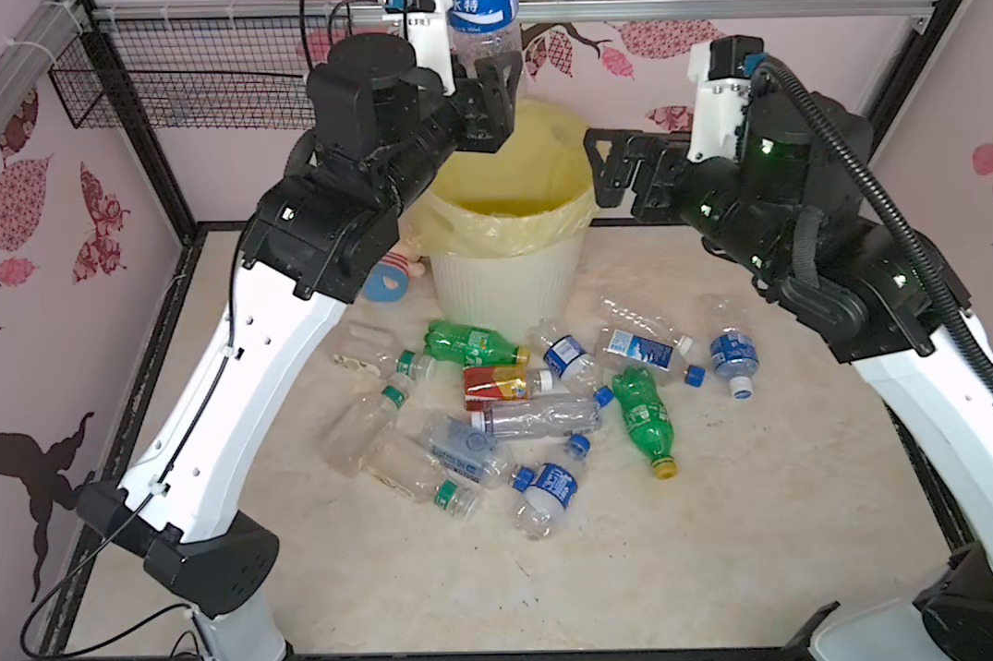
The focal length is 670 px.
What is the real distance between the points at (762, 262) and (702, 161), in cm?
9.9
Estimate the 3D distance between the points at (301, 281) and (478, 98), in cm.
20.4
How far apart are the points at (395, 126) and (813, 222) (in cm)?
27.0
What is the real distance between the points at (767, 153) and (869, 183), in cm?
6.5
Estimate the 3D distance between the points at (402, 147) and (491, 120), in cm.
10.5
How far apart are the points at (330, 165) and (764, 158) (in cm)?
28.2
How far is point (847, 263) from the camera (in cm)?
41.5
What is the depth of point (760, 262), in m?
0.460
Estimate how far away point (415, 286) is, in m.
1.121
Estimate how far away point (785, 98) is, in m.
0.432
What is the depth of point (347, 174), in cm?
45.3
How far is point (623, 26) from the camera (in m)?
1.003
